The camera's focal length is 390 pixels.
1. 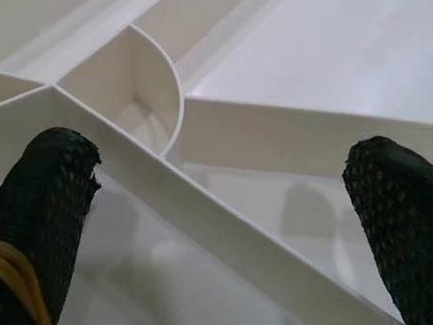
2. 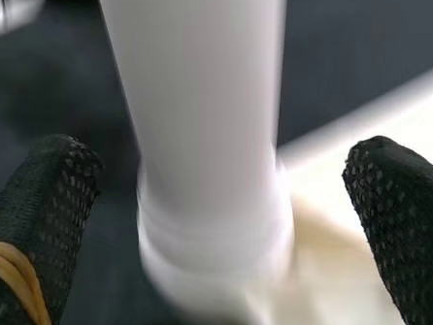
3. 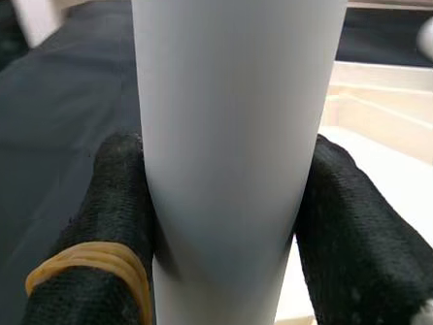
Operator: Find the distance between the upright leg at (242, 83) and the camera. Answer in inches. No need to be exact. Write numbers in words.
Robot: two inches
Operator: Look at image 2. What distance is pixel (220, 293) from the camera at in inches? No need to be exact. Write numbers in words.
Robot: six inches
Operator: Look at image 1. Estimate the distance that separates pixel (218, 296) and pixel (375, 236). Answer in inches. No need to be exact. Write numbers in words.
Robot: two inches
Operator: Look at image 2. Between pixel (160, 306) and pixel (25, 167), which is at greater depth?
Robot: pixel (160, 306)
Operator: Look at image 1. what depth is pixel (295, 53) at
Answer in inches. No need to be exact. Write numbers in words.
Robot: eight inches
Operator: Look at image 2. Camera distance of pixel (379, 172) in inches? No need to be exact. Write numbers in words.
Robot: three inches
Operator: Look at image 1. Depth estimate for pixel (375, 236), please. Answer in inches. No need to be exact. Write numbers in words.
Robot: four inches
